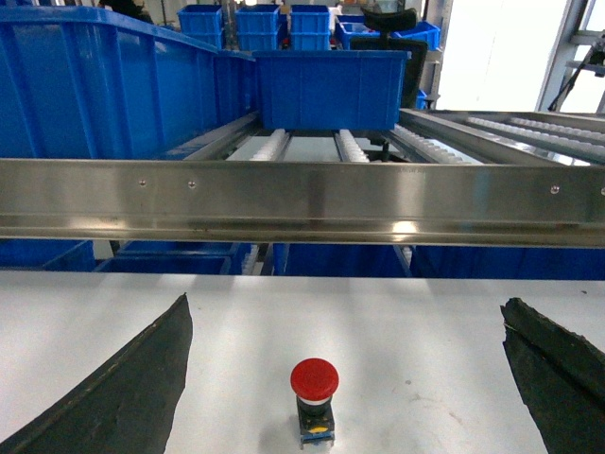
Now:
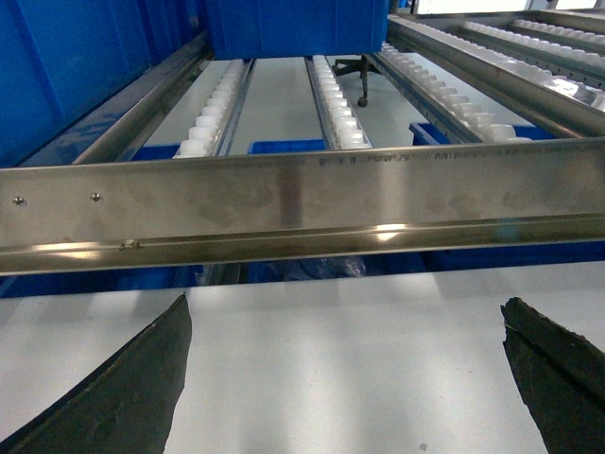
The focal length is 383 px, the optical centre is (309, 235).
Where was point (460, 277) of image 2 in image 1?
[447, 283]
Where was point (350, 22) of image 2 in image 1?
[370, 106]
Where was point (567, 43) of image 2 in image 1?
[552, 134]
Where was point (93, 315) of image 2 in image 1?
[161, 286]
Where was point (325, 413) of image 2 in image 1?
[334, 356]
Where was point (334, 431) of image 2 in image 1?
[339, 367]
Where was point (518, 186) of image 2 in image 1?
[478, 196]
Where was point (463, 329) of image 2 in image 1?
[446, 314]
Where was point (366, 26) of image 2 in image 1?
[383, 110]
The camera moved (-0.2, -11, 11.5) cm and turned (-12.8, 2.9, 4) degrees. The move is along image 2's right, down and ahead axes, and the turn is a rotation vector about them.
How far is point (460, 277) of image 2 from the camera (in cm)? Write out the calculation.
In image 1: (447, 283)
Lens distortion: small
Corrected for the turn = (447, 283) rotated by (12.8, -2.9, -4) degrees = (425, 188)
Shift in y = 188 − 277 = -89 px
Pixels from centre = 188 − 235 = -47 px
Depth = (focal length × move down − pixels from centre × move ahead) ÷ shift = (383 × (-11) − (-47) × 11.5) ÷ (-89) = (-4213 − (-540.5)) ÷ (-89) = -3672.5 ÷ (-89) = 41.3 cm
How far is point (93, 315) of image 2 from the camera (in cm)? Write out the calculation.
In image 1: (161, 286)
Lens distortion: small
Corrected for the turn = (161, 286) rotated by (12.8, -2.9, -4) degrees = (140, 211)
Shift in y = 211 − 315 = -104 px
Pixels from centre = 211 − 235 = -24 px
Depth = (focal length × move down − pixels from centre × move ahead) ÷ shift = (383 × (-11) − (-24) × 11.5) ÷ (-104) = (-4213 − (-276)) ÷ (-104) = -3937 ÷ (-104) = 37.9 cm
